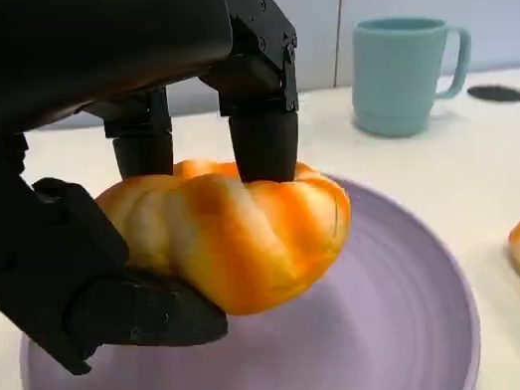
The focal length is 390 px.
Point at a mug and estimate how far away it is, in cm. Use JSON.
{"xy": [402, 76], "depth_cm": 32.4}
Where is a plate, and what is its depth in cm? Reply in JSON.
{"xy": [392, 316], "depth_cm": 18.3}
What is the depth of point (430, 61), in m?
0.318
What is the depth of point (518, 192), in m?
0.267
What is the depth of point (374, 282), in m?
0.202
